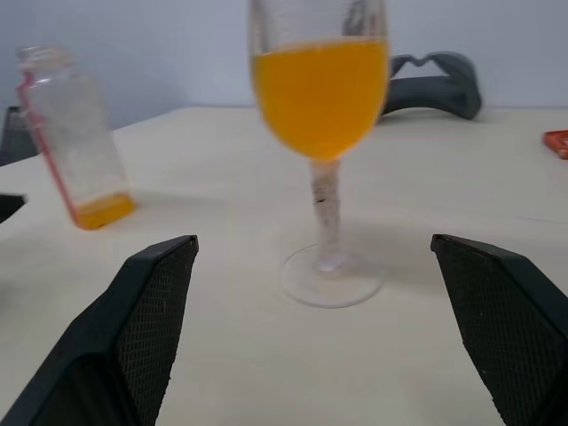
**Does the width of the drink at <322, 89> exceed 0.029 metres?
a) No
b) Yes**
b

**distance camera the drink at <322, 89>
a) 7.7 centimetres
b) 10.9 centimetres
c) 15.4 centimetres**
c

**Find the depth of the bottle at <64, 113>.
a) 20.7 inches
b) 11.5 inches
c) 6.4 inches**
b

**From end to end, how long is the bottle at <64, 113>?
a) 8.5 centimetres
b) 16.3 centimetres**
b

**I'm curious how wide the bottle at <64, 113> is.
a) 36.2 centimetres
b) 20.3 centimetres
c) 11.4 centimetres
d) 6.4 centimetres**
d

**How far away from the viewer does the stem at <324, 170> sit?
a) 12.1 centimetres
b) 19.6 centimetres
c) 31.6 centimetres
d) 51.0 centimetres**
b

